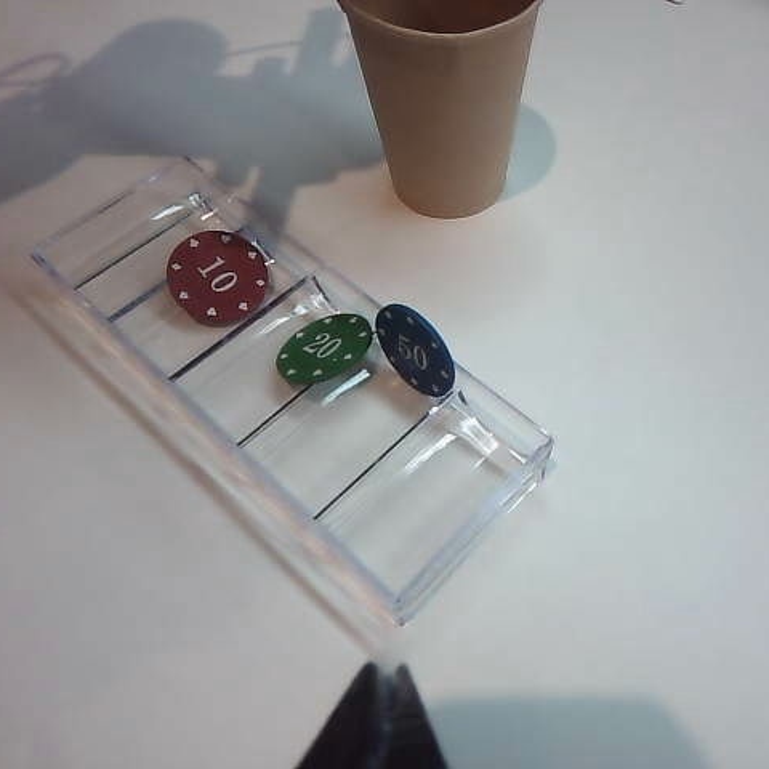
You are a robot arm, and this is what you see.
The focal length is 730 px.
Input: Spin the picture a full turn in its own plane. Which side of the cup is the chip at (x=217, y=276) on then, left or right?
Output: Left
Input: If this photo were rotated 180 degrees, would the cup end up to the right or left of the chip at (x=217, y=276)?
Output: Left
